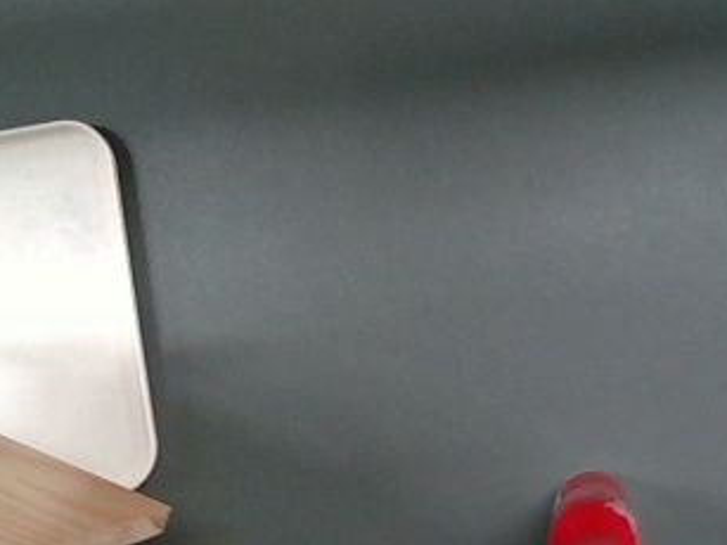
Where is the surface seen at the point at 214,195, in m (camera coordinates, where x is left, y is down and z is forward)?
(0.102, -0.053, 0.674)

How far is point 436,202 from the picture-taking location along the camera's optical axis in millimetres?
636

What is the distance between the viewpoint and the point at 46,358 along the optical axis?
0.697 meters

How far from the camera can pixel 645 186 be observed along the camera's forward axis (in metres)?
0.604

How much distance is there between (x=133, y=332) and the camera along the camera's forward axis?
683 millimetres

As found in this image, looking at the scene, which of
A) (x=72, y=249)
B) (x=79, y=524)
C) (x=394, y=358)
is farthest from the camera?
(x=72, y=249)

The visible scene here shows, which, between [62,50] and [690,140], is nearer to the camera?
[690,140]

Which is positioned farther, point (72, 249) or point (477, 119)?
point (72, 249)

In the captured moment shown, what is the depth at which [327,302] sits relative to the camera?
651 mm

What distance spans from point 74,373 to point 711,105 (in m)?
0.486

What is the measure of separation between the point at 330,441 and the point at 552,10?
33.4cm

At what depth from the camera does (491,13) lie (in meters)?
0.634

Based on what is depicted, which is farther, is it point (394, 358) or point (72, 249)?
point (72, 249)

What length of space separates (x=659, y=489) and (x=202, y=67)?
433mm

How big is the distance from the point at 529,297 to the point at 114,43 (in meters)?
0.345

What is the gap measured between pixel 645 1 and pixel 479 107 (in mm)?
132

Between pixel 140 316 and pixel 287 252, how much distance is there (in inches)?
4.61

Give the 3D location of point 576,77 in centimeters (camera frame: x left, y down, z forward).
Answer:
(-14.5, -13.2, 61.8)

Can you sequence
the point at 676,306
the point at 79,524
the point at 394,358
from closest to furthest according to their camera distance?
1. the point at 79,524
2. the point at 676,306
3. the point at 394,358

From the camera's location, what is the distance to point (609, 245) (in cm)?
60.7

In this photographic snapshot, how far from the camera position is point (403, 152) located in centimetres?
64.3

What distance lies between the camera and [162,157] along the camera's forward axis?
68.3 cm

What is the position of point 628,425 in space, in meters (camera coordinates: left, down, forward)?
(-0.180, 0.104, 0.598)
